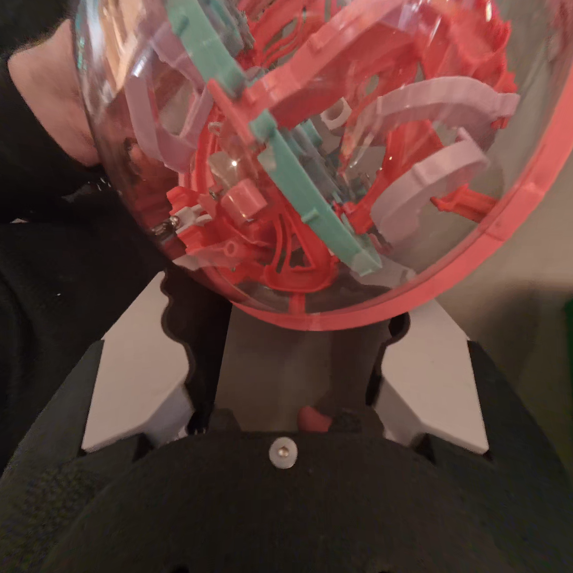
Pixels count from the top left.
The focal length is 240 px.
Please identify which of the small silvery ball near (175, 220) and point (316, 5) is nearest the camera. Point (316, 5).
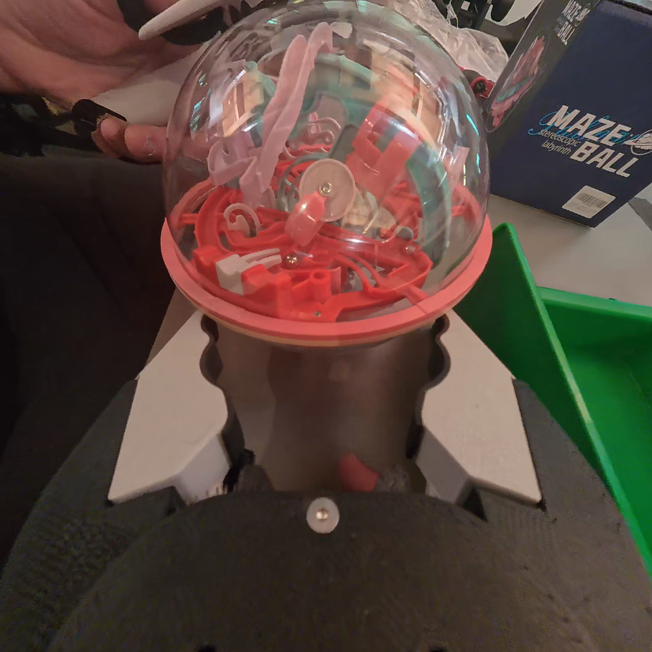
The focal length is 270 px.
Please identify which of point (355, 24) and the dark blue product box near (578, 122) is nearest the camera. Point (355, 24).
